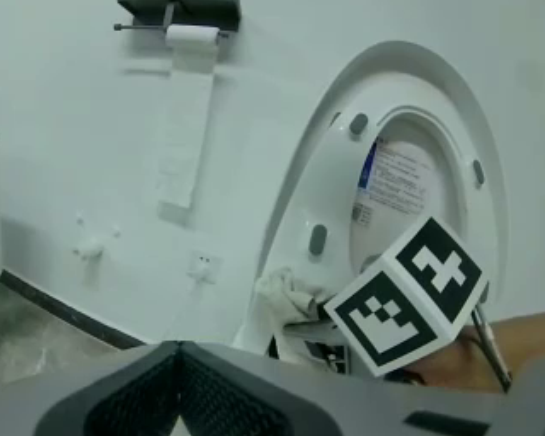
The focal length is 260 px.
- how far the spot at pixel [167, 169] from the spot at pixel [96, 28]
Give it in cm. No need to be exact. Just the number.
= 48
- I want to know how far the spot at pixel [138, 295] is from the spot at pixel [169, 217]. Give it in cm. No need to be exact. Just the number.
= 29
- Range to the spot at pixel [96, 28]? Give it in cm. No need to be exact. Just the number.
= 50
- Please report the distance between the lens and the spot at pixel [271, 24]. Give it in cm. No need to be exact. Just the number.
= 53
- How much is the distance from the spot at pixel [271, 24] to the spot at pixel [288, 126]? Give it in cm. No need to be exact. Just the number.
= 24
